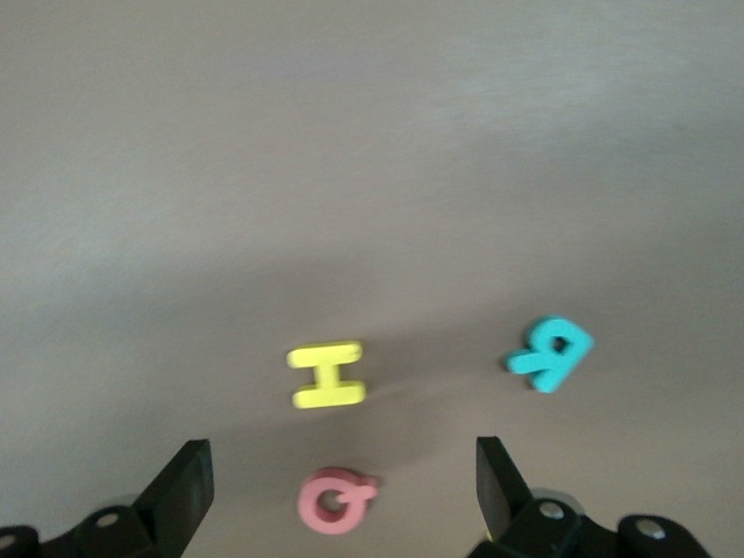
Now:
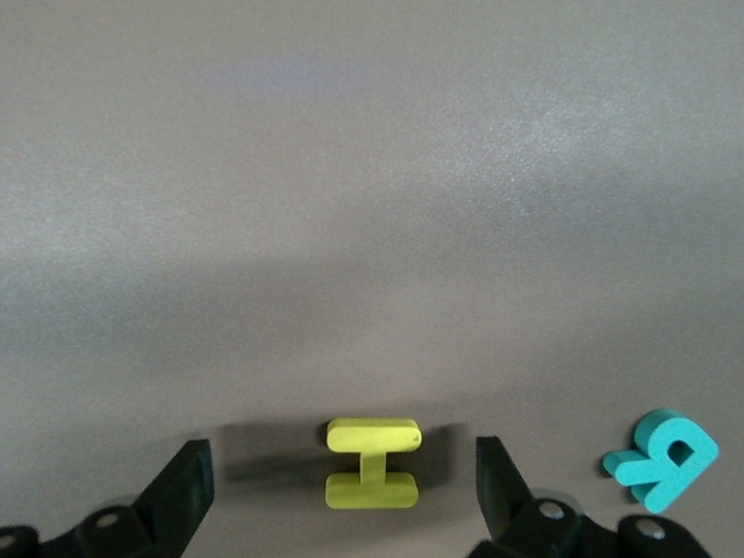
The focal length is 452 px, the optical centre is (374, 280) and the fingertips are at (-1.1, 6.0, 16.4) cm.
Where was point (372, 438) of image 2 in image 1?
[325, 355]
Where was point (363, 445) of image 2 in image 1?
[318, 361]
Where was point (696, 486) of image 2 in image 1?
[578, 369]
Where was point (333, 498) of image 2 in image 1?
[298, 400]
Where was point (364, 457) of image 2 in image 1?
[319, 369]
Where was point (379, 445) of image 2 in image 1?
[331, 360]
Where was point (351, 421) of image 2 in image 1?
[310, 344]
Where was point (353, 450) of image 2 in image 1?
[311, 364]
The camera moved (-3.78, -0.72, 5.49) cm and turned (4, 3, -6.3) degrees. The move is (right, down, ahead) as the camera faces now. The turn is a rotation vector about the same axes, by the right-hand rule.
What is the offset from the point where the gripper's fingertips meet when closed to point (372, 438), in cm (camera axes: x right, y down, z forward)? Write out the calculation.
In image 1: (325, 355)
Lens distortion: small
Corrected for the turn = (325, 355) rotated by (-4, -3, 6.3) degrees = (290, 381)
Disparity in x = 290 − 372 = -82 px
Pixels from centre = 290 − 374 = -84 px
Depth = (focal length × move right − pixels from centre × move ahead) ÷ disparity = (452 × (-3.78) − (-84) × 5.49) ÷ (-82) = (-1708.56 − (-461.16)) ÷ (-82) = -1247.4 ÷ (-82) = 15.2 cm
Right of the camera = (x − centre x) × depth ÷ focal length = (372 − 374) × 15.2 ÷ 452 = -0.1 cm
Down from the camera = (y − centre y) × depth ÷ focal length = (438 − 280) × 15.2 ÷ 452 = 5.3 cm
From the fingertips = (right, down, depth) − fingertips = (-0.1, 5.3, 15.2) − (-1.1, 6.0, 16.4) = (1.0, -0.7, -1.2) cm
Would the fingertips close on that exact spot? yes
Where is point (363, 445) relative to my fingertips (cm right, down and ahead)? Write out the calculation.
In image 1: (318, 361)
Lens distortion: small
Corrected for the turn = (318, 361) rotated by (-4, -3, 6.3) degrees = (282, 387)
Disparity in x = 282 − 363 = -81 px
Pixels from centre = 282 − 374 = -92 px
Depth = (focal length × move right − pixels from centre × move ahead) ÷ disparity = (452 × (-3.78) − (-92) × 5.49) ÷ (-81) = (-1708.56 − (-505.08)) ÷ (-81) = -1203.48 ÷ (-81) = 14.9 cm
Right of the camera = (x − centre x) × depth ÷ focal length = (363 − 374) × 14.9 ÷ 452 = -0.4 cm
Down from the camera = (y − centre y) × depth ÷ focal length = (445 − 280) × 14.9 ÷ 452 = 5.4 cm
From the fingertips = (right, down, depth) − fingertips = (-0.4, 5.4, 14.9) − (-1.1, 6.0, 16.4) = (0.7, -0.6, -1.5) cm
Would the fingertips close on that exact spot? yes
